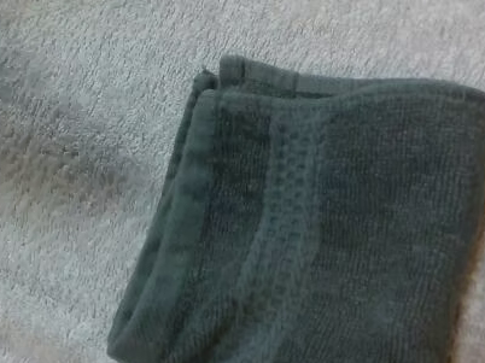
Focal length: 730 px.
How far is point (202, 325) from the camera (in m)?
0.331
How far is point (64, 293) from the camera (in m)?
0.380
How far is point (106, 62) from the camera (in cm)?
39.2
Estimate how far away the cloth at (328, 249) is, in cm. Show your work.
Real span ~ 14.2 cm
Edge pixels: (158, 206), (461, 284)
Apparent span = sqrt((461 - 158)**2 + (284 - 206)**2) = 313 px
Depth = focal length * real span / apparent span = 730 * 14.2 / 313 = 33.1 cm
